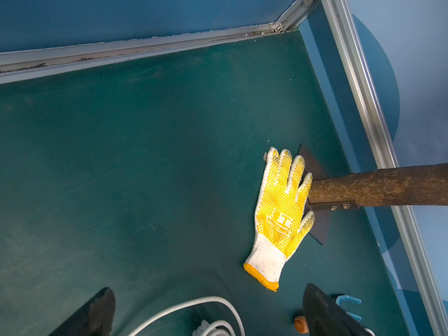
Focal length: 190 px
### How far left or right should I steer the arm to line up with the rusty post @ (394, 186)?
(A) 25.9cm to the right
(B) 25.9cm to the left
(A)

### If the end effector travels 32cm straight along where it's pointed, does it stop short of the rusty post @ (394, 186)?
(A) Yes
(B) No
(B)

